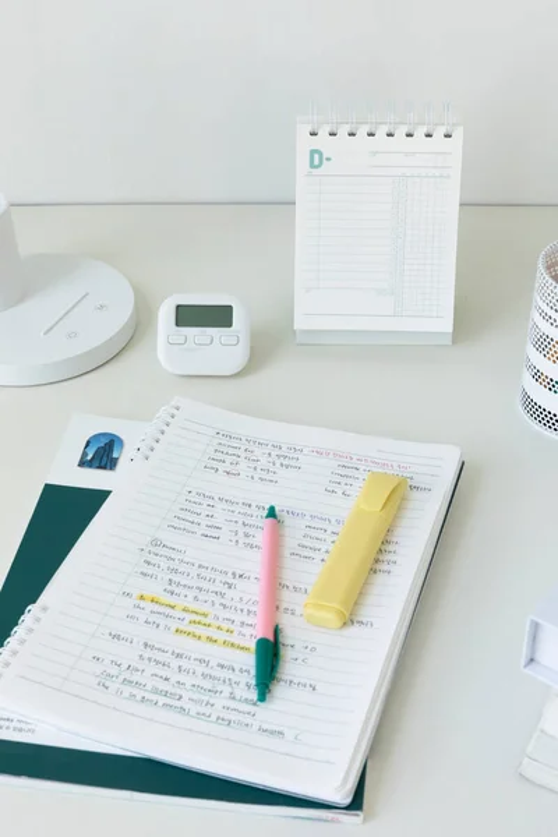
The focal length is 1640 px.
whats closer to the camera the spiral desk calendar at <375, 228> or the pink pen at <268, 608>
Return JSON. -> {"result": "pink pen"}
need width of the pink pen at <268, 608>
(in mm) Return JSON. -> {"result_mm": 10}
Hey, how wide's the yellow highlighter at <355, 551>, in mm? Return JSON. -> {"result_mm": 25}
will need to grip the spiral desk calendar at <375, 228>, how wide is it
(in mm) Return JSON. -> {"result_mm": 111}
